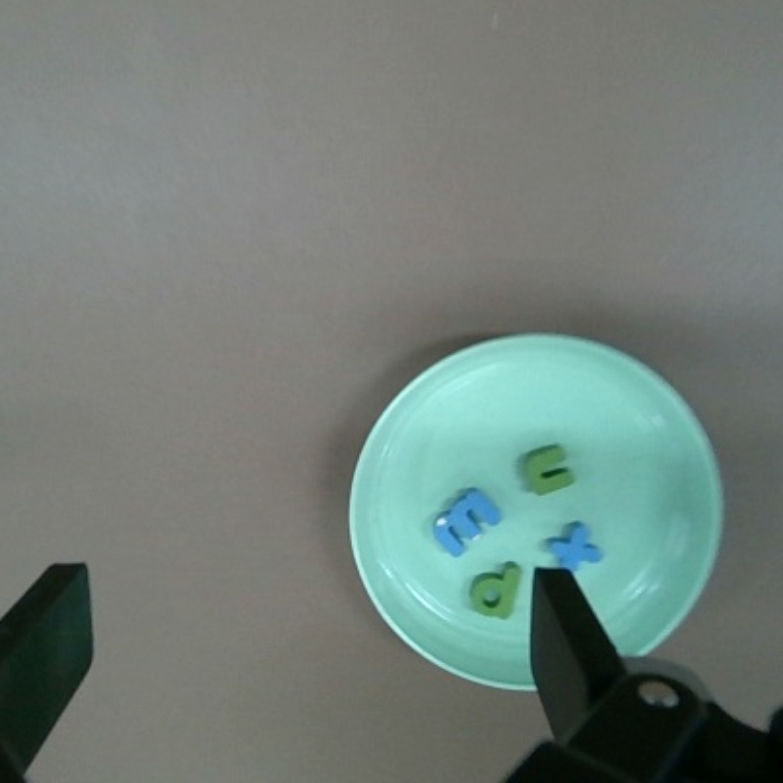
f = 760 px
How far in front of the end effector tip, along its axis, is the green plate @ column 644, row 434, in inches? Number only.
10.2

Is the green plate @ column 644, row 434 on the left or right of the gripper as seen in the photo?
right

